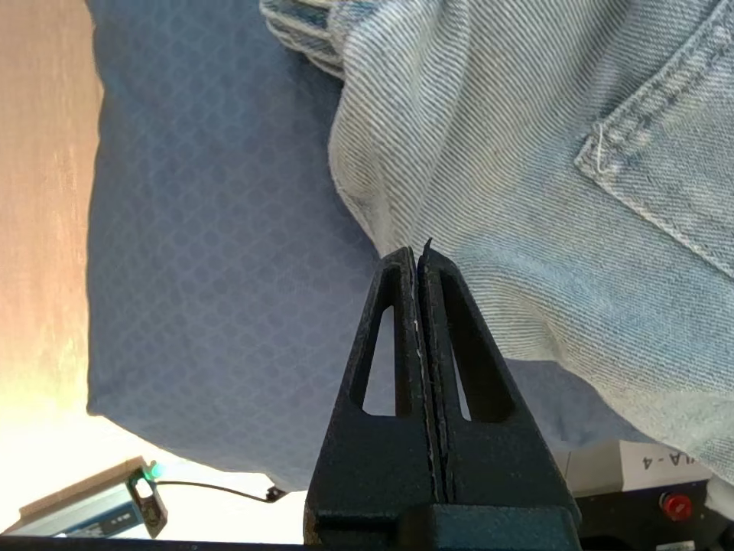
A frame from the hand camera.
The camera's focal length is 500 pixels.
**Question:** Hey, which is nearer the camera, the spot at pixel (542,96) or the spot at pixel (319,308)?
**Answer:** The spot at pixel (542,96)

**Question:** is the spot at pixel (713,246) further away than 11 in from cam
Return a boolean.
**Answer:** False

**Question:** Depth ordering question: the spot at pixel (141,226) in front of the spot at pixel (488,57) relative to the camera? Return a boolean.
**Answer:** False

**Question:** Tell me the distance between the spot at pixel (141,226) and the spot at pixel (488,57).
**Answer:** 5.3 in

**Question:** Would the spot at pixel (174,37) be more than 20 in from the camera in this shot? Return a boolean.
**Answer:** False

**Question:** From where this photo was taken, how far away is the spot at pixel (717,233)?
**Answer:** 6.4 in

